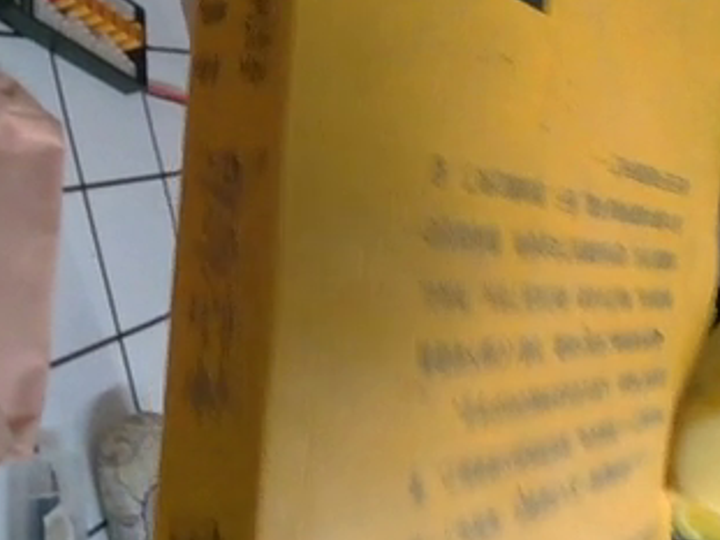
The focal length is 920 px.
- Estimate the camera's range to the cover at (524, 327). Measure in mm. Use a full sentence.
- The depth of the cover at (524, 327) is 125 millimetres.
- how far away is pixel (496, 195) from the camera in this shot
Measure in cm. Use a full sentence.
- Measured from the camera, pixel (496, 195) is 11.5 centimetres away.
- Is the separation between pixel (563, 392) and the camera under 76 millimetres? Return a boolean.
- false
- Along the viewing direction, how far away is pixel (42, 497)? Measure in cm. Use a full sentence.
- The depth of pixel (42, 497) is 49.2 centimetres.
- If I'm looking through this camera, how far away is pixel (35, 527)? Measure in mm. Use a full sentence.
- The z-distance from the camera to pixel (35, 527) is 483 millimetres.
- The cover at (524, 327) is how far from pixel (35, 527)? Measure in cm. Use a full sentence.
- As the crow flies, pixel (35, 527) to the cover at (524, 327) is 42.5 centimetres.
